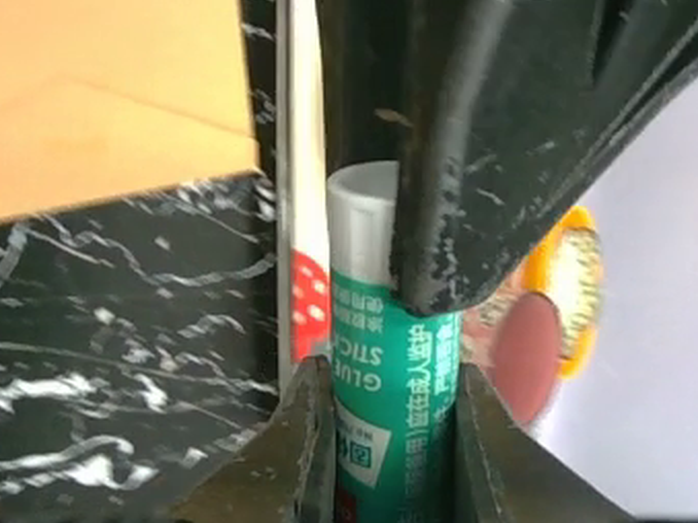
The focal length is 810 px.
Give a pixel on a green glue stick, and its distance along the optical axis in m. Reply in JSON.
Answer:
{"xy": [394, 462], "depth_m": 0.116}

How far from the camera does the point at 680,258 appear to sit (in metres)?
0.68

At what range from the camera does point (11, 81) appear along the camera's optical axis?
0.37m

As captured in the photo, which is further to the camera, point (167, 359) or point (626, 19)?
point (167, 359)

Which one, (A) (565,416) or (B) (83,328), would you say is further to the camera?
(A) (565,416)

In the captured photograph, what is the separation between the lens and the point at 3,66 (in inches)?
14.36

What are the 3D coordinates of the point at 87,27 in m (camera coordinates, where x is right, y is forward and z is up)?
(-0.124, 0.391, 0.111)

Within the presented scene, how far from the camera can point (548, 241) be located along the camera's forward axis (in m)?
0.54

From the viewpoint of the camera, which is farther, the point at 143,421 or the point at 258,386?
the point at 258,386

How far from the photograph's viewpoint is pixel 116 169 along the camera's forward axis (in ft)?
1.34

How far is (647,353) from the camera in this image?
703 millimetres

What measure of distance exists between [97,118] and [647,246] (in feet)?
1.62

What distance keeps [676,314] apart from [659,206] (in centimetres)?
9.5

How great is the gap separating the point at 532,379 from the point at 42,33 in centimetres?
32.7

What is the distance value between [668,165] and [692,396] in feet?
0.66

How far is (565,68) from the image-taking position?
92mm

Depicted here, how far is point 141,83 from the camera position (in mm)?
413

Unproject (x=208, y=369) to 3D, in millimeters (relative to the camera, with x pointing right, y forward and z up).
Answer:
(-79, 465, -61)
